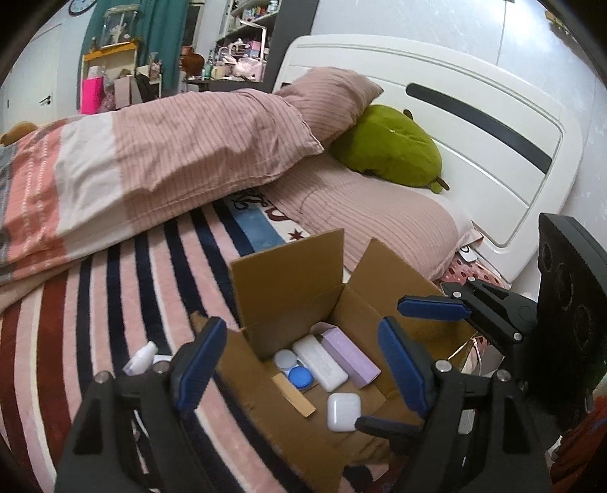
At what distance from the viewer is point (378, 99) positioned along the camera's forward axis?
0.68 meters

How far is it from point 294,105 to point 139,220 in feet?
1.38

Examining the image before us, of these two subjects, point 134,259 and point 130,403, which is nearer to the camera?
point 130,403

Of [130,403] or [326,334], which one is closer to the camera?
[130,403]

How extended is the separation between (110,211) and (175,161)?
6.21 inches

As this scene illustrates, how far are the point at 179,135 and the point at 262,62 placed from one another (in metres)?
1.15

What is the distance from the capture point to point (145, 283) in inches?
13.01

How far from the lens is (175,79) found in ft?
5.51

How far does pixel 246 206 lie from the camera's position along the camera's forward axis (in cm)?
54.3

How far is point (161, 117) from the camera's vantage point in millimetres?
380

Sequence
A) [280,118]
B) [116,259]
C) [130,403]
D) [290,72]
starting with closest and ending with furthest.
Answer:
[130,403]
[116,259]
[280,118]
[290,72]

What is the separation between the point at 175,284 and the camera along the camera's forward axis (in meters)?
0.34

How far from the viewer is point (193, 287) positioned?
1.147 feet

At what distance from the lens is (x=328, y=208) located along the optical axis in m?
0.48

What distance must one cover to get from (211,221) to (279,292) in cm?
34.3

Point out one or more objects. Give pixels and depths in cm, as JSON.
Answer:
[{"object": "long white case", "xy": [321, 362], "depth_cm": 27.6}, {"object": "green plush", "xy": [391, 148], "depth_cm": 52.5}, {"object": "folded duvet", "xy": [171, 151], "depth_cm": 36.8}, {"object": "open cardboard box", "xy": [288, 277], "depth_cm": 21.8}, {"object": "blanket", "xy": [114, 303], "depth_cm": 28.3}, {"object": "purple carton", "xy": [351, 358], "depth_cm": 26.4}]

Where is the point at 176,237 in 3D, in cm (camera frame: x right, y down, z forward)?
(-25.8, -3.8, 42.7)

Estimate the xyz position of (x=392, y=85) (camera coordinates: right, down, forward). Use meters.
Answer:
(0.321, -0.613, 0.619)
